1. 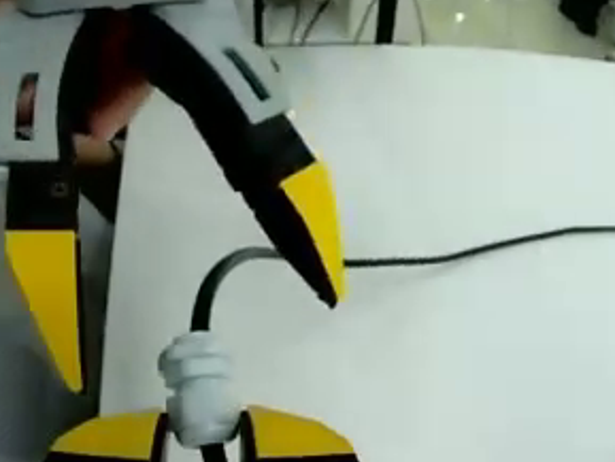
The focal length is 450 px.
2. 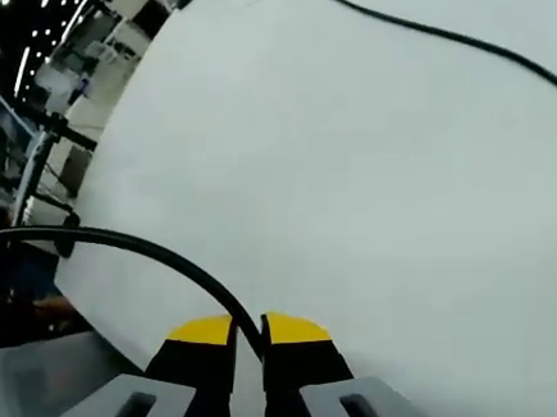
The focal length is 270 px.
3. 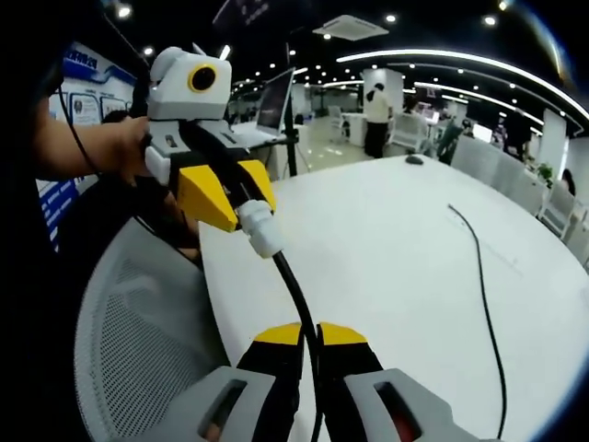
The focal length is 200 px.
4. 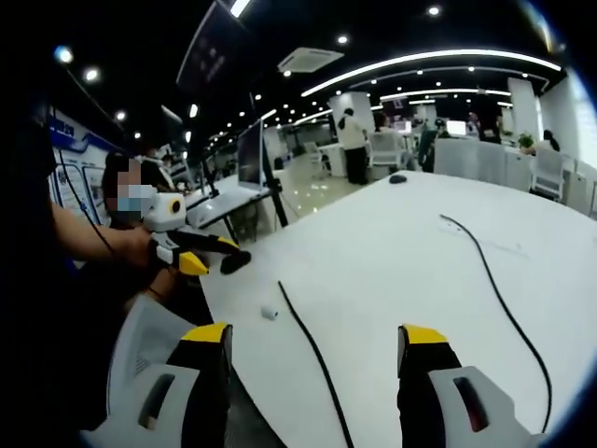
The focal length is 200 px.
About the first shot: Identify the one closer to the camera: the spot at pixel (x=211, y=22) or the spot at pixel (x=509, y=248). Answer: spot at pixel (x=211, y=22)
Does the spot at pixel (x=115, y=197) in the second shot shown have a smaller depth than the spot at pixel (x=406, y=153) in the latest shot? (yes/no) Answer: Yes.
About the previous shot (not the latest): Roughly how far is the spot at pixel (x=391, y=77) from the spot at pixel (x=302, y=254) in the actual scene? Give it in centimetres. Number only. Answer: 660.6
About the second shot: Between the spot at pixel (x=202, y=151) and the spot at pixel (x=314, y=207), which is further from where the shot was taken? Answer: spot at pixel (x=202, y=151)
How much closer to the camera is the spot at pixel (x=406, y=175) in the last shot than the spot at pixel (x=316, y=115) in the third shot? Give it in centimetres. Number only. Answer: 428.6
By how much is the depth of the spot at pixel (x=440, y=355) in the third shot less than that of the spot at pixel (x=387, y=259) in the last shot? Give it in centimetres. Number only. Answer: 24.9
